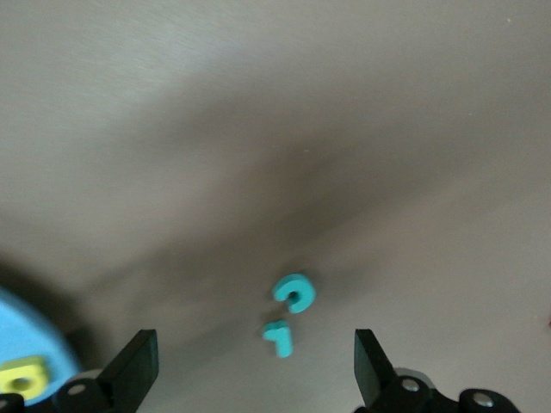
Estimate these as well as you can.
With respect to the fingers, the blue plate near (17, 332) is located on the left.
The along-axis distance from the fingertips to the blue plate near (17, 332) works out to 0.9in.
